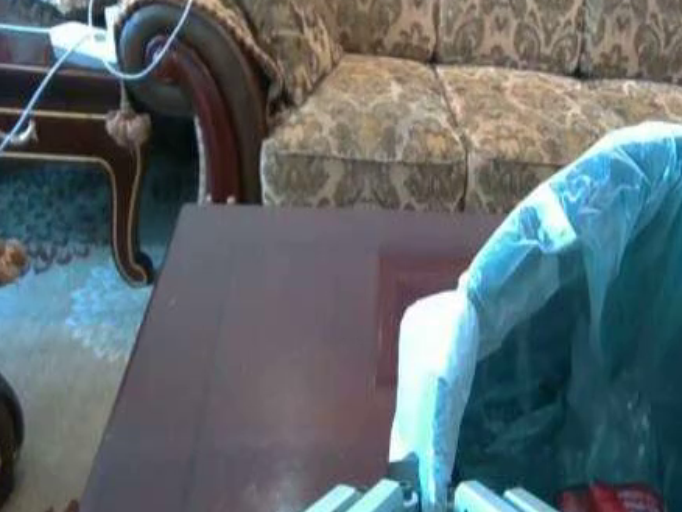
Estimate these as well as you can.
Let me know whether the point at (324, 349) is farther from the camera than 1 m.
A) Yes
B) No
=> B
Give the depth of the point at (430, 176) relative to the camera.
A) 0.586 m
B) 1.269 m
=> B
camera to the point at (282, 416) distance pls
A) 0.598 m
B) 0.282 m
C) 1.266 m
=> A
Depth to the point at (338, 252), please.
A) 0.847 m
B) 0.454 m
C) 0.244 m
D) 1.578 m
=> A
